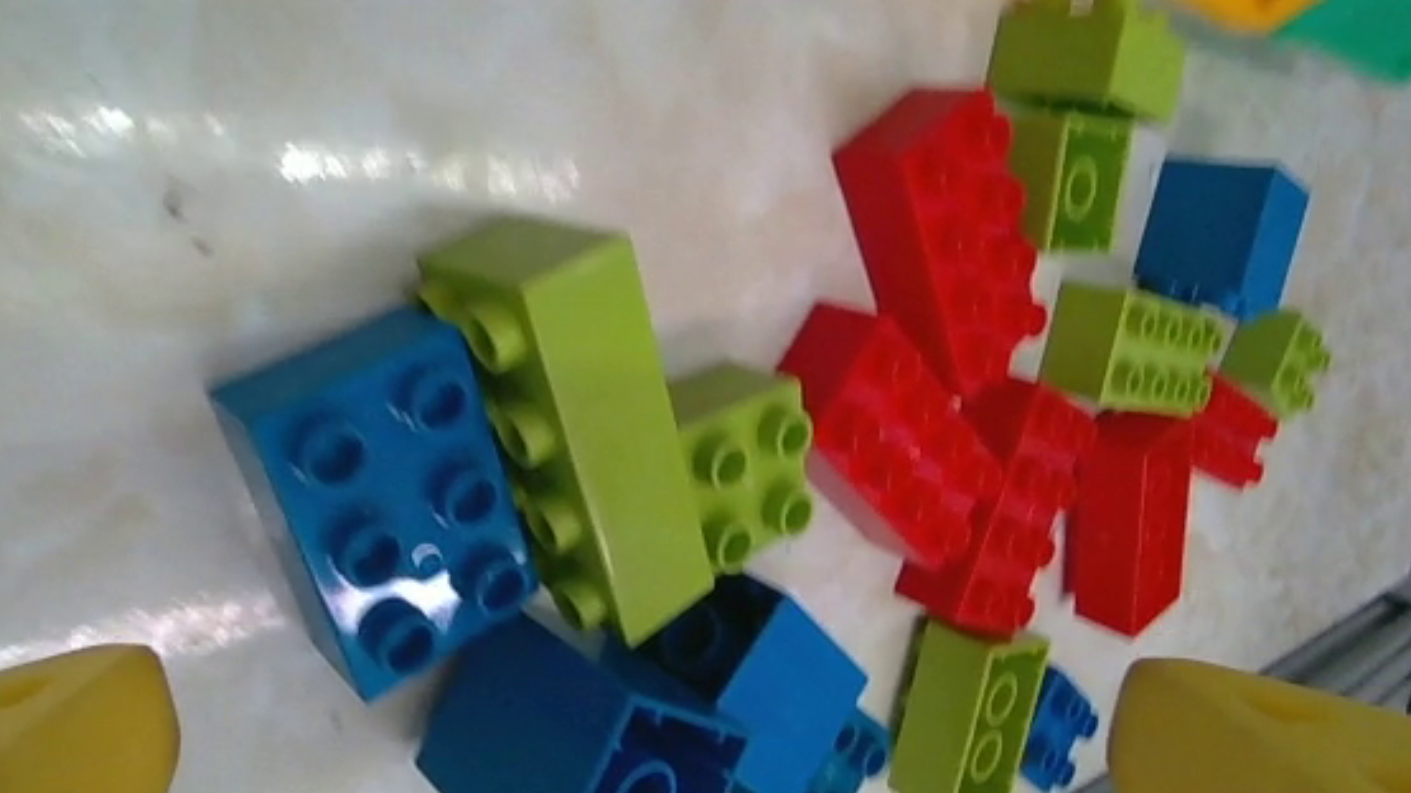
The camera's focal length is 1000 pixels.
For a two-finger grasp, how wide is the long lime brick at 545,298?
My estimate is 2.6 centimeters.
Distance of the blue cube-shaped brick at 359,438 relative to the long lime brick at 545,298?
Looks like 3.1 centimeters.
What's the distance from my viewpoint to the long lime brick at 545,298?
About 13.6 centimeters from the camera.
